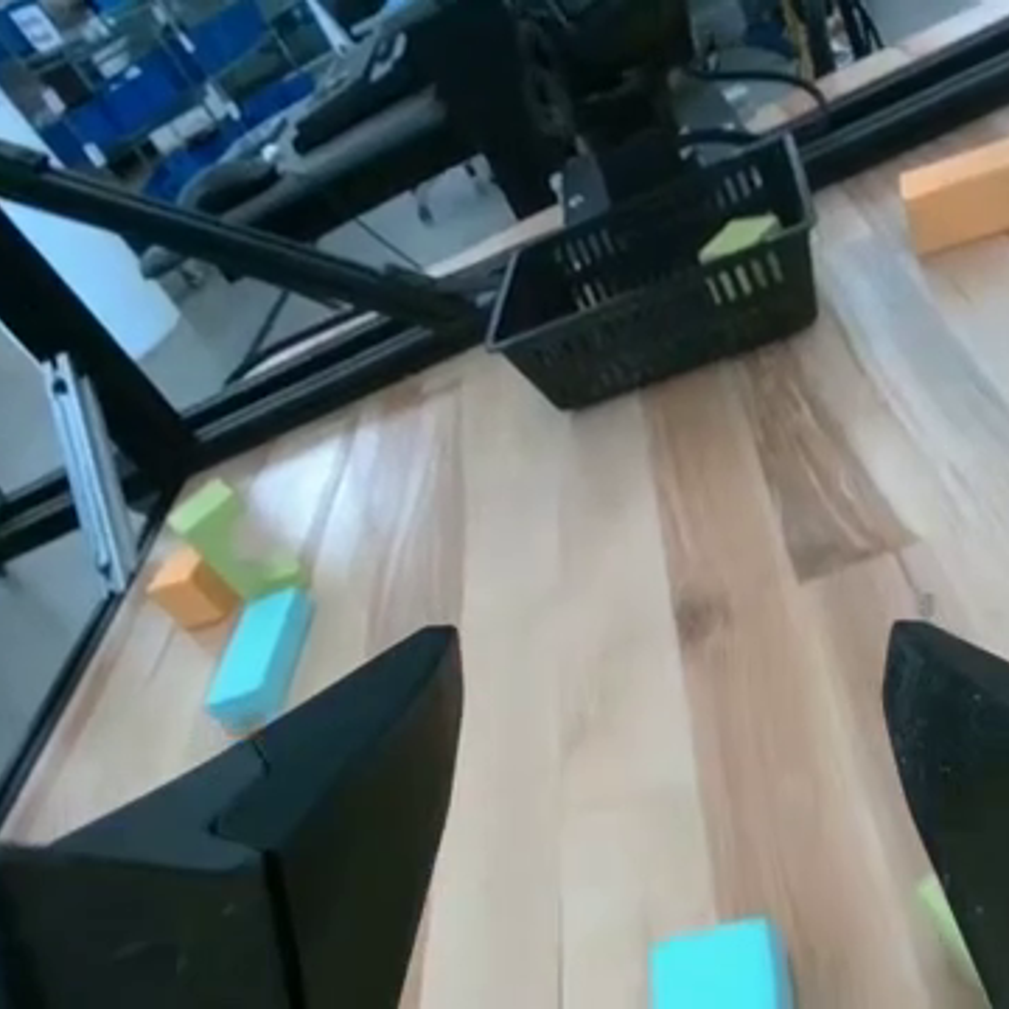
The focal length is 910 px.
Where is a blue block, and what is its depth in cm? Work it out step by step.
Position in the image: (718, 965)
Edges: (648, 962), (788, 962)
Span in pixels = 788 - 648 = 140 px
Physical span ≈ 3.2 cm
Distance = focal length * physical span / span in pixels = 910 * 3.2 / 140 = 20.8 cm
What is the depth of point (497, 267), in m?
0.590
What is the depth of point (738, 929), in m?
0.205
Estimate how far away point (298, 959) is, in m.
0.062
